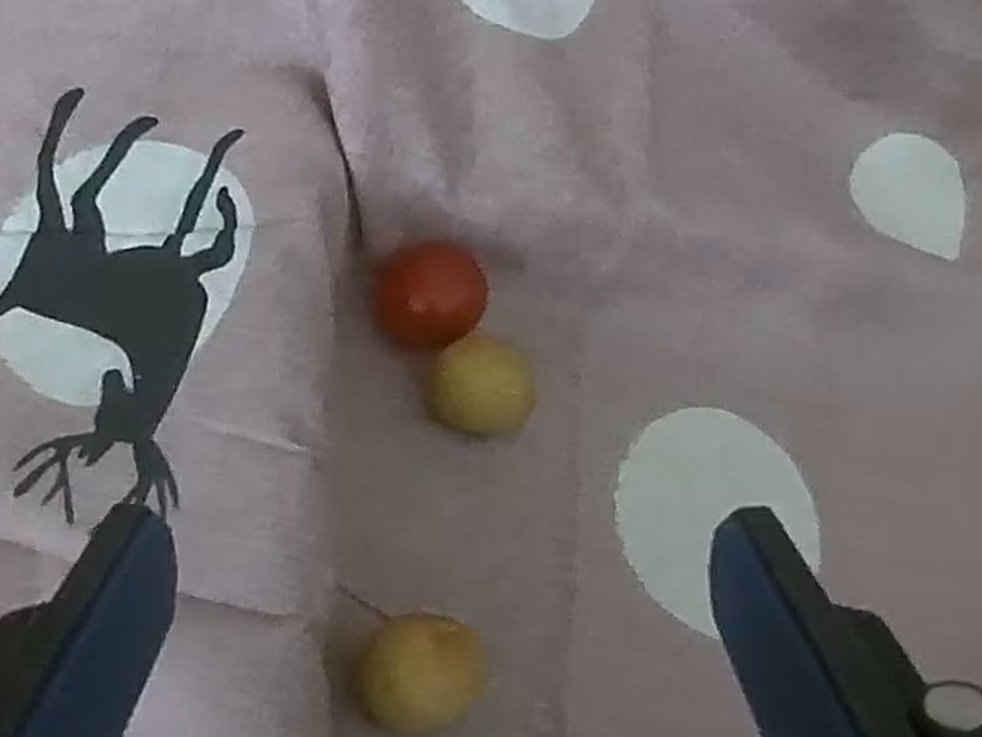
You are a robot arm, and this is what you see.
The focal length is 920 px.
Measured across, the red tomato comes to 0.03 m.
